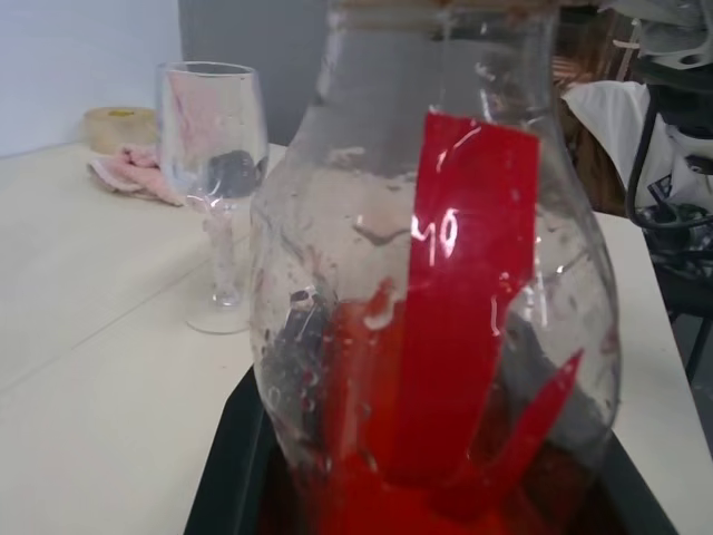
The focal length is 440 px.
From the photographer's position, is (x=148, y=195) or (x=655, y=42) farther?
(x=148, y=195)

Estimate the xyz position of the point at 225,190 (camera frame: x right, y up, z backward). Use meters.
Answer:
(-0.085, 0.052, -0.286)

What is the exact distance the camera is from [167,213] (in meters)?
0.47

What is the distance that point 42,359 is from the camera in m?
0.28

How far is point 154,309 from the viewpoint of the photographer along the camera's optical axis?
0.33 m

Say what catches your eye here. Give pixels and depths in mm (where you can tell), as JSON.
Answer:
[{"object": "wine glass", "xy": [214, 167]}, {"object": "drink", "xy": [379, 490]}, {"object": "pink cloth", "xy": [128, 172], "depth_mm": 515}, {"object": "red label", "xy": [468, 323]}]

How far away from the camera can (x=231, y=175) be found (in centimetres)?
28.2

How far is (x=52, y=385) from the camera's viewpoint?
26.2 cm

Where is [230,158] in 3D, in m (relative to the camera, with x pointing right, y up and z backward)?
(-0.079, 0.069, -0.274)

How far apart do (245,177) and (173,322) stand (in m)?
0.12

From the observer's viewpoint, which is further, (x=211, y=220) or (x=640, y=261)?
(x=640, y=261)

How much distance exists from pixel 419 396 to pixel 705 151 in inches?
13.04

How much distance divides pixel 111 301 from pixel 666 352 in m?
0.42

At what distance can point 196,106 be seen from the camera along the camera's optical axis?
250mm

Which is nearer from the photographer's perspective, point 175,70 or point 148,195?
point 175,70

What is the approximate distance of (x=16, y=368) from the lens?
0.889ft

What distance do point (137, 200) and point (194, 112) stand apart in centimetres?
28.9

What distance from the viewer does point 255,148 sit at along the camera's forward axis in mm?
282
